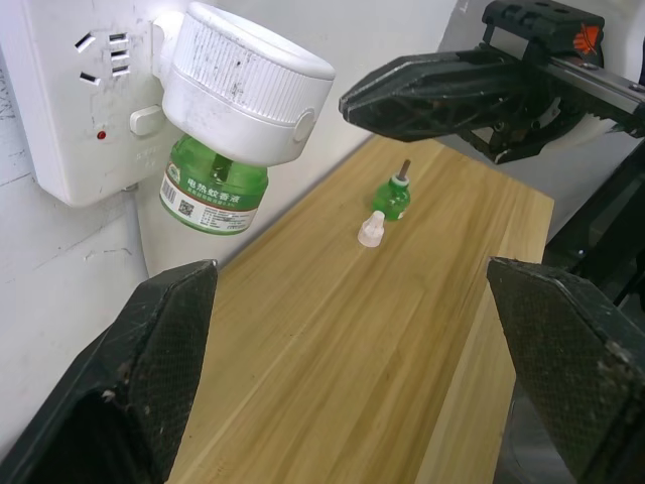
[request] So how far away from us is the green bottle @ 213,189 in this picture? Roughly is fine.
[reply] Depth: 17 cm.
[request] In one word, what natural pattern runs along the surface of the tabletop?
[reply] Grain
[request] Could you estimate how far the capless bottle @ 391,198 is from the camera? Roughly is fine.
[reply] Estimated at 48 cm.
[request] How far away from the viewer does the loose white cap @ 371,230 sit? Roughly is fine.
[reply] About 44 cm.
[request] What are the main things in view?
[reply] Plug-in device, power outlet, green bottles, white cap, tabletop, robot grippers
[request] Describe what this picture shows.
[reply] A white plug-in device holding a green bottle is attached to a wall outlet above a wooden tabletop, where another green bottle and a white cap sit, with black robot grippers in view.
